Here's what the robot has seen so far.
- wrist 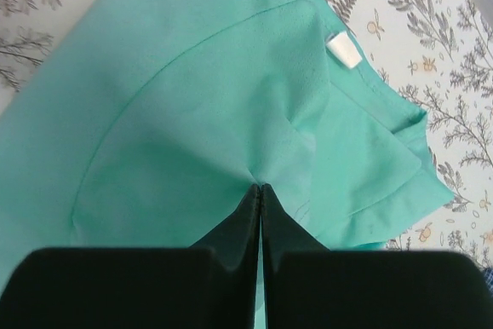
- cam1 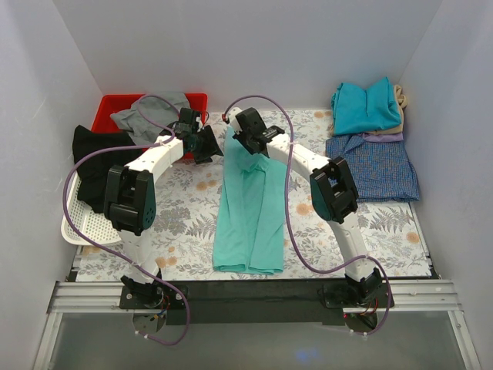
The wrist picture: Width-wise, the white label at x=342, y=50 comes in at 1.7 centimeters.
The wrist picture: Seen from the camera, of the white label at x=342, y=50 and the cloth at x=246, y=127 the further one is the white label.
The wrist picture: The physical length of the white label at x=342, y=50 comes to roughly 2.7 centimeters.
